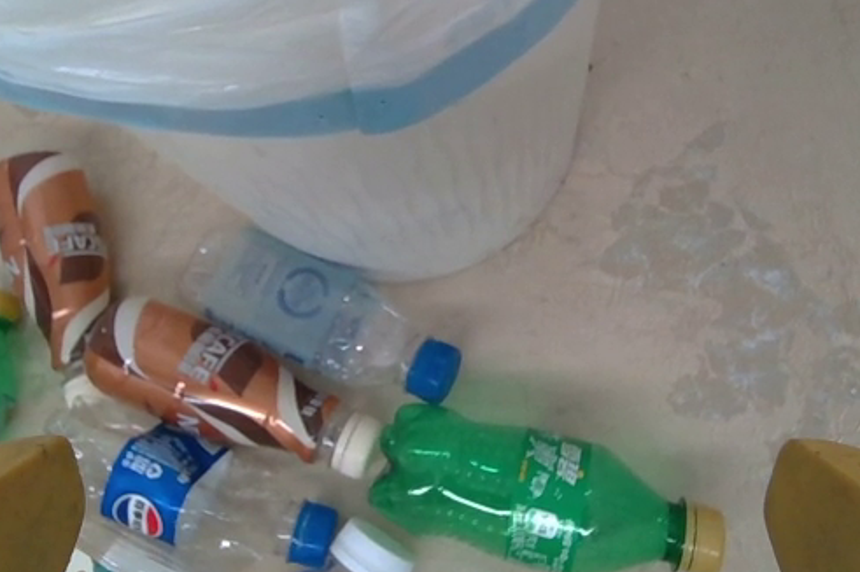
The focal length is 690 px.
- How far away along the pointing direction is the blue-capped bottle located at <303, 305> from the gripper fingertips? (in centimeters)
- The along-axis distance from the fingertips to the blue-capped bottle located at <303, 305> works out to 23.7 cm.
- Is the blue label located at <160, 464> less than 12 cm from the gripper's fingertips? Answer yes or no.
- no
- Please find the distance between the blue cap located at <435, 366> and the gripper's fingertips. (in centimeters)
- From the end effector fingertips to the blue cap located at <435, 366> it is 26.3 cm.
- what's the side-to-side gap from the fingers to the blue-capped bottle located at <303, 305>
(in centimeters)
- Seen from the wrist camera, the blue-capped bottle located at <303, 305> is offset from the fingertips by 6.4 cm left.
